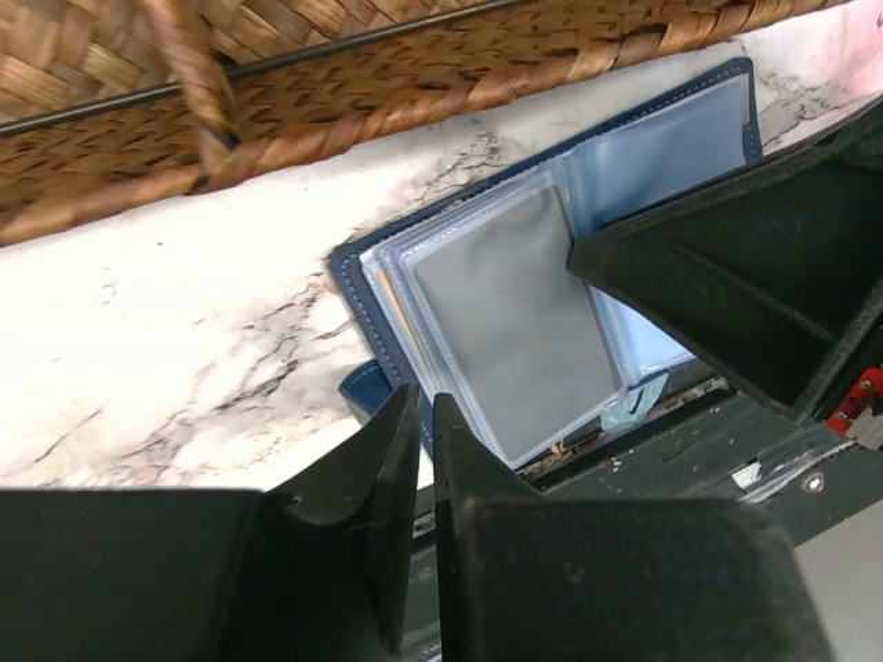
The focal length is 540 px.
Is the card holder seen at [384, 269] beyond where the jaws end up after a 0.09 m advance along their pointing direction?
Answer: no
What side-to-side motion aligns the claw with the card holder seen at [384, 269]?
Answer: left by 0.013 m
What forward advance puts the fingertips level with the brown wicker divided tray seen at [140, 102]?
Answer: 0.051 m
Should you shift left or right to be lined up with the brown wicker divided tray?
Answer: left
